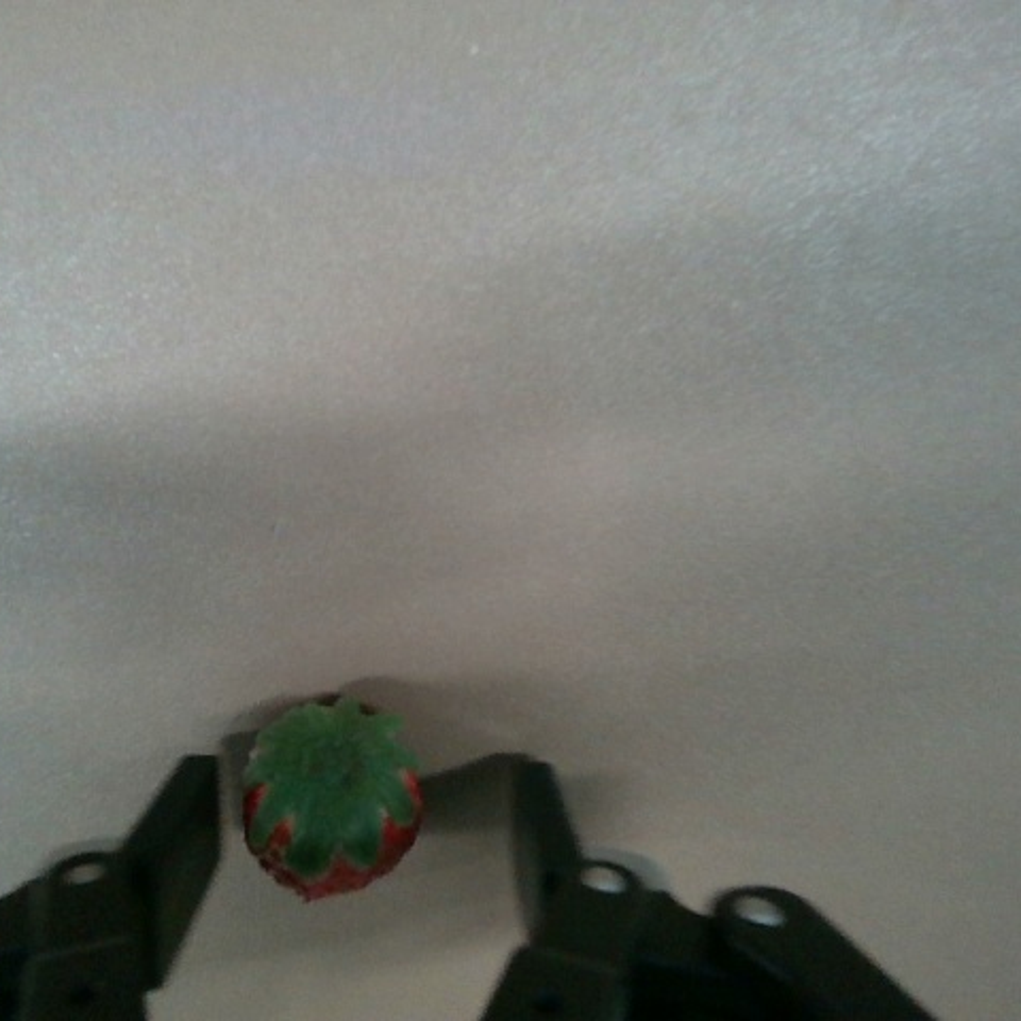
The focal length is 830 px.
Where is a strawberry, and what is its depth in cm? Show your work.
Location: (332, 785)
Edges: (314, 705), (347, 889)
Size in pixels = sqrt((347 - 314)^2 + (889 - 705)^2) = 187 px
Actual size ≈ 3.0 cm
Distance = focal length * actual size / size in pixels = 830 * 3.0 / 187 = 13.3 cm
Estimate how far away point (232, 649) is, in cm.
15.2
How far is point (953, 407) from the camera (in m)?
0.137
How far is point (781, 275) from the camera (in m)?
0.133
